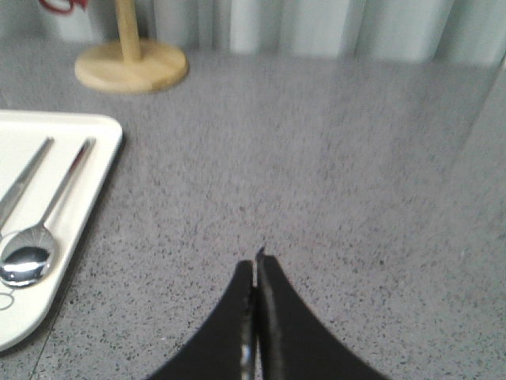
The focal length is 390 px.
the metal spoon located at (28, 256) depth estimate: 288 mm.
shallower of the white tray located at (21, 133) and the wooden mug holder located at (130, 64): The white tray.
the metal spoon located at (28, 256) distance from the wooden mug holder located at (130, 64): 327 mm.
